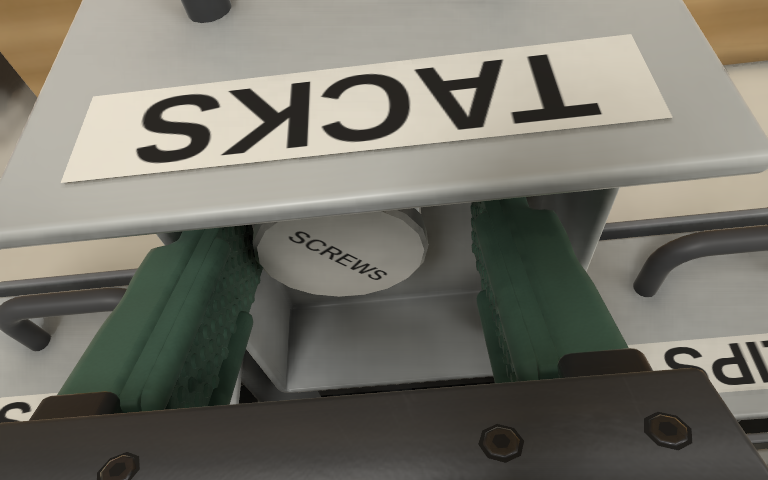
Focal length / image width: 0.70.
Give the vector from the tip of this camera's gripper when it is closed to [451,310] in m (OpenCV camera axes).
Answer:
(0.034, 0.036, 0.071)

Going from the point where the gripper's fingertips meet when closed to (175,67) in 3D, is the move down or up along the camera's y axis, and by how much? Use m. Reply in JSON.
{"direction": "up", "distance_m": 0.022}

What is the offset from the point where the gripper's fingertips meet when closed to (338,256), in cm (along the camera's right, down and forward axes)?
(-0.5, 1.1, -1.0)

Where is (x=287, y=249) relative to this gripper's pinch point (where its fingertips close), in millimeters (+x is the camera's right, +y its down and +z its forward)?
(-18, 9, -14)

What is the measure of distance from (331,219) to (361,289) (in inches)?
1.38

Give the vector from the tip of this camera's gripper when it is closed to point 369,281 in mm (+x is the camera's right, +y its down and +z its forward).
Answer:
(2, 18, 2)

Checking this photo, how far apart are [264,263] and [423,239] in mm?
43

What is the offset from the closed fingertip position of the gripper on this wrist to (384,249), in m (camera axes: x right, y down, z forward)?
(0.007, 0.009, -0.012)

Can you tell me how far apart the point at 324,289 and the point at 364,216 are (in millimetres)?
37

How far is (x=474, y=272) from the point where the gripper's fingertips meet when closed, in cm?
7.9

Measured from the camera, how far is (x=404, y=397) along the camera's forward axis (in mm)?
66

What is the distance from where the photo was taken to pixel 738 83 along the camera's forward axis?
1.534 feet

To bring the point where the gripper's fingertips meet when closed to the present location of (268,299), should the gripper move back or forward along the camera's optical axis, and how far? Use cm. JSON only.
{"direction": "forward", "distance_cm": 4.7}

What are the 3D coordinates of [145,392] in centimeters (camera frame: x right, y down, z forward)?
(-3.8, 2.4, 8.7)

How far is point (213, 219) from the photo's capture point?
0.237 ft

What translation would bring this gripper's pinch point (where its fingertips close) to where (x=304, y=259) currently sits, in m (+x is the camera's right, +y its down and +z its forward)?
(-0.014, 0.012, -0.009)

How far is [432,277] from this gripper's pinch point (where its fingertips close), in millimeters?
73

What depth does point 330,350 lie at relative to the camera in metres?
0.22

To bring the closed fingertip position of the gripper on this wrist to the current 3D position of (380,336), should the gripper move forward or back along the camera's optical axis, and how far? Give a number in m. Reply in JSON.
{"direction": "forward", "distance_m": 0.068}

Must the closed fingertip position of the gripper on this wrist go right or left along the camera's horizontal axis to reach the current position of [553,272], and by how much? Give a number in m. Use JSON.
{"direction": "right", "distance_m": 0.037}
